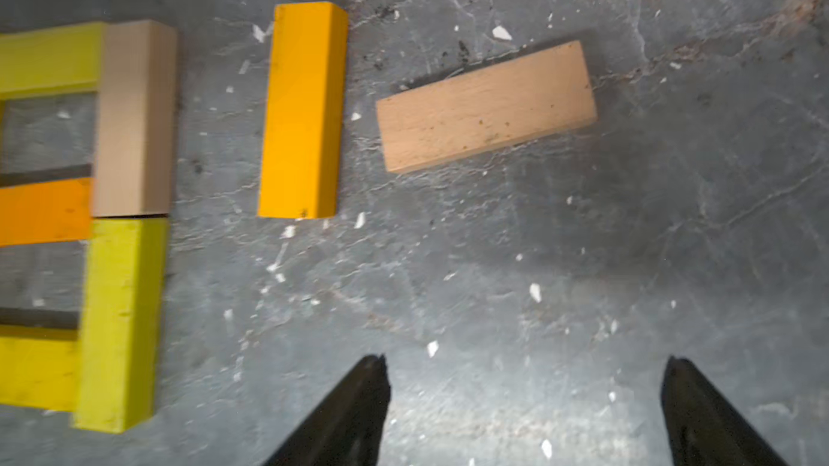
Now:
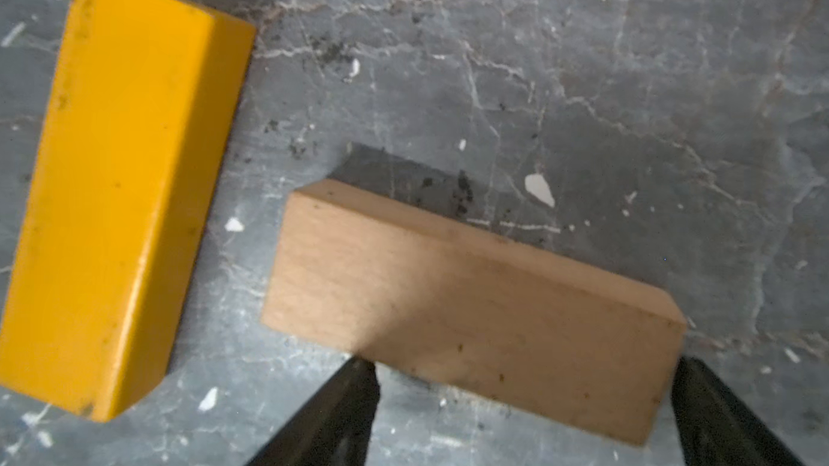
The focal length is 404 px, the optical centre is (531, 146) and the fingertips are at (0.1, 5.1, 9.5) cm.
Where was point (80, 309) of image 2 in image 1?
[295, 162]
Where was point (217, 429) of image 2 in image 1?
[367, 237]
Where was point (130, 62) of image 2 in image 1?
[301, 36]
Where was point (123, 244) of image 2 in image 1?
[309, 118]
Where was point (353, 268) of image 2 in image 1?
[418, 114]
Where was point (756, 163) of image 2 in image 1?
out of view
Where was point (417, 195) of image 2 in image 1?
[441, 63]
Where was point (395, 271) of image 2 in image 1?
[437, 105]
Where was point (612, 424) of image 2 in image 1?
[573, 111]
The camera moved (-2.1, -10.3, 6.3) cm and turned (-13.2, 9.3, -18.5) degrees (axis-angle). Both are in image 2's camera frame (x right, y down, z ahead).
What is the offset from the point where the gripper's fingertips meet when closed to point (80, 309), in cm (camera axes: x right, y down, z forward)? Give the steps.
In image 1: (295, 162)
Lens distortion: small
With the camera's turn undone = (295, 162) rotated by (13.2, -9.3, 18.5) degrees = (210, -36)
Shift in y = -36 - 309 = -345 px
Pixels from centre = -36 - 146 = -182 px
Depth = (focal length * move down - pixels from centre * move ahead) / shift = (404 * (-10.3) - (-182) * 6.3) / (-345) = (-4161.2 - (-1146.6)) / (-345) = -3014.6 / (-345) = 8.7 cm
Right of the camera ~ -9.8 cm
Down from the camera ~ 3.3 cm
From the fingertips = (right, down, depth) - fingertips = (-9.8, 3.3, 8.7) - (0.1, 5.1, 9.5) = (-9.9, -1.8, -0.8) cm
Between the fingers? no
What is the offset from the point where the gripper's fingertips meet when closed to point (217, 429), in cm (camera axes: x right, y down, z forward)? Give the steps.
In image 1: (367, 237)
Lens distortion: small
With the camera's turn undone = (367, 237) rotated by (13.2, -9.3, 18.5) degrees = (280, 76)
Shift in y = 76 - 429 = -353 px
Pixels from centre = 76 - 146 = -70 px
Depth = (focal length * move down - pixels from centre * move ahead) / shift = (404 * (-10.3) - (-70) * 6.3) / (-353) = (-4161.2 - (-441)) / (-353) = -3720.2 / (-353) = 10.5 cm
Right of the camera ~ -8.2 cm
Down from the camera ~ 6.9 cm
From the fingertips = (right, down, depth) - fingertips = (-8.2, 6.9, 10.5) - (0.1, 5.1, 9.5) = (-8.3, 1.8, 1.0) cm
Between the fingers? no
